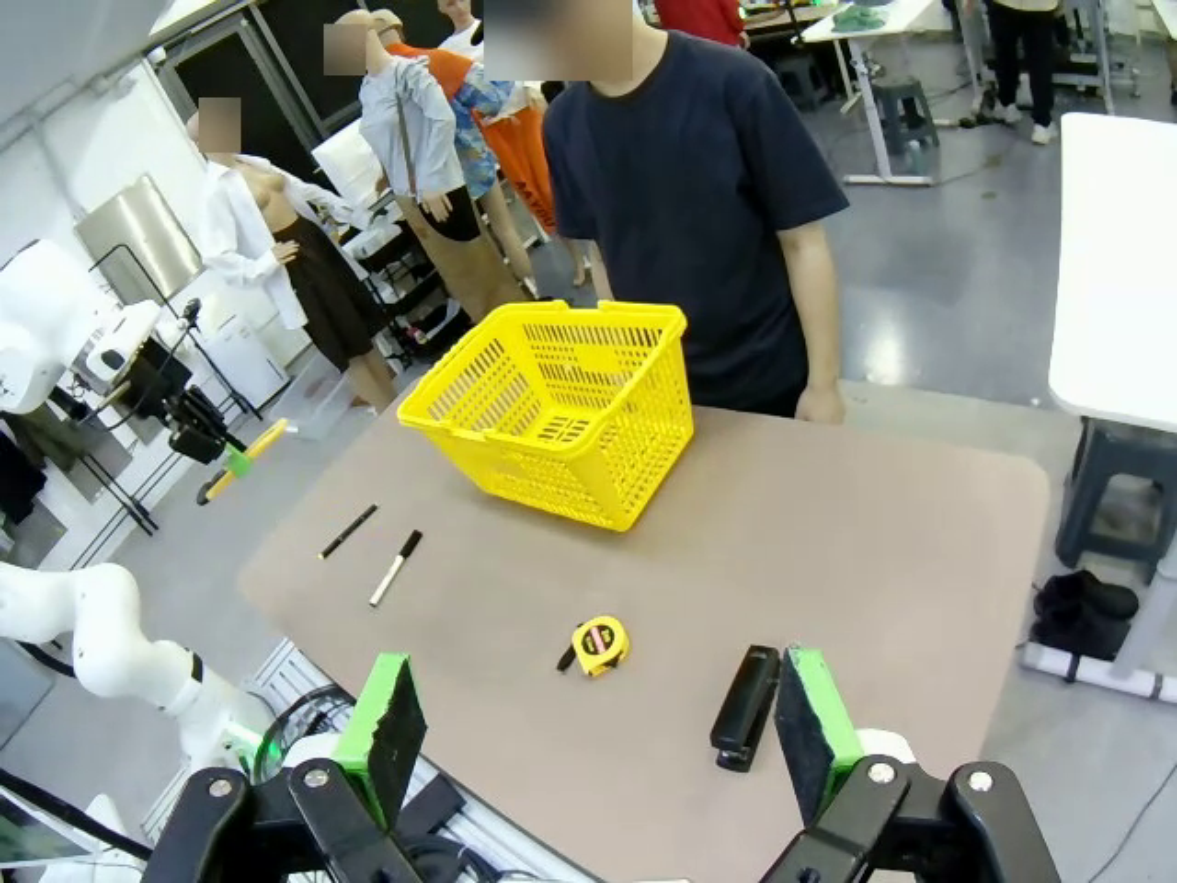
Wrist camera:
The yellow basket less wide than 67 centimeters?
Yes
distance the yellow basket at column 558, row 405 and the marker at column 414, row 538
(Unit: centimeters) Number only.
30.8
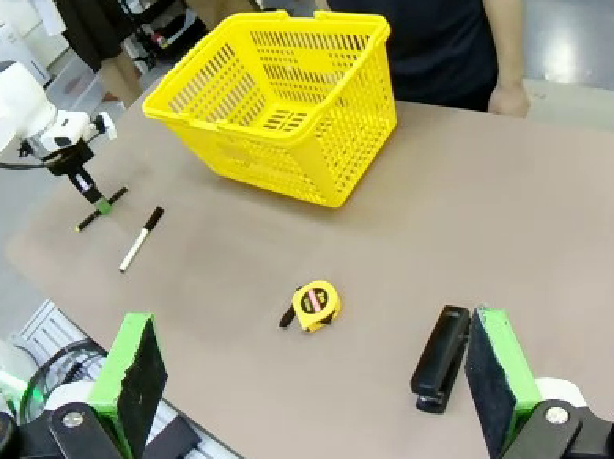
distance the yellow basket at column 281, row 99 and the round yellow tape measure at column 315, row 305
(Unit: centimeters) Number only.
46.2
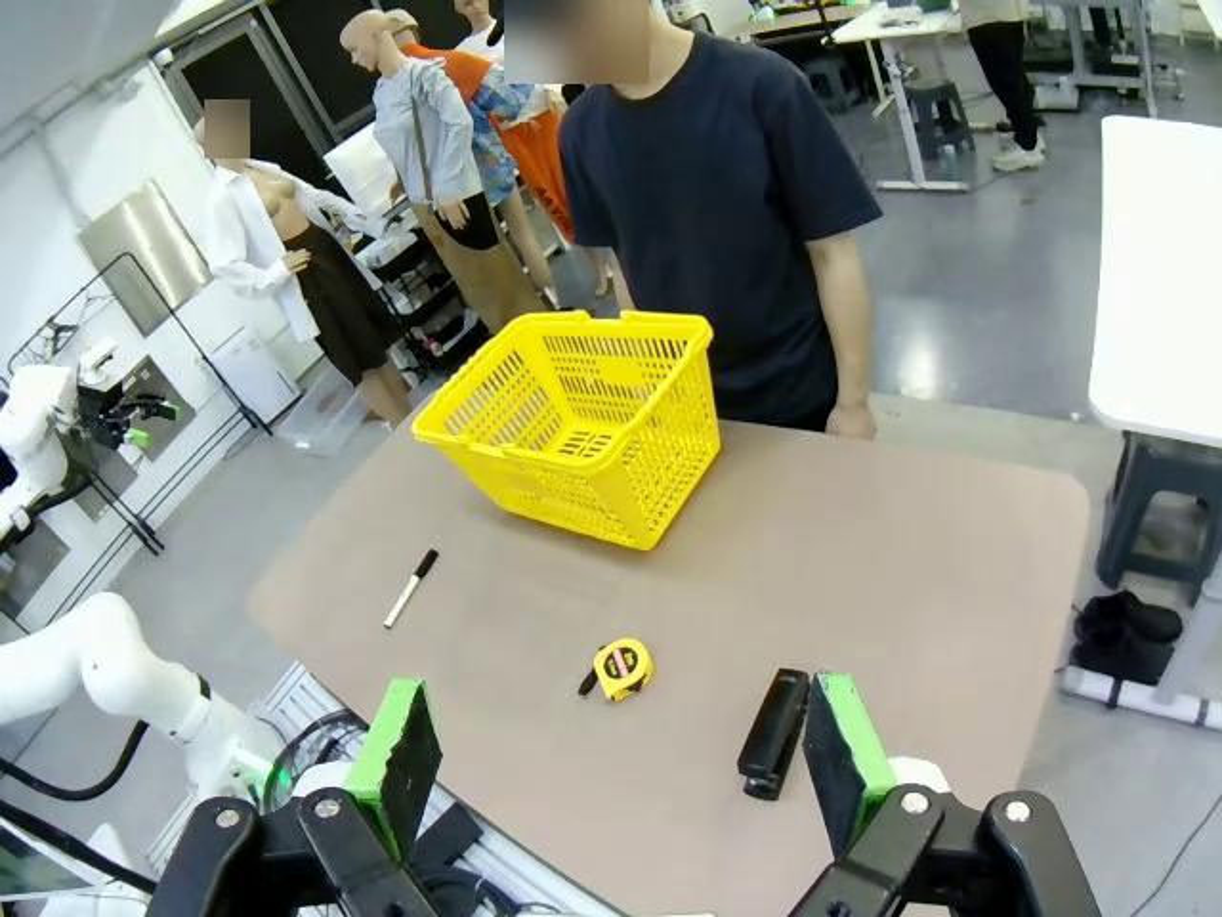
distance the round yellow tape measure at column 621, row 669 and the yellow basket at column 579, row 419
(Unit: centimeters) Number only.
46.3
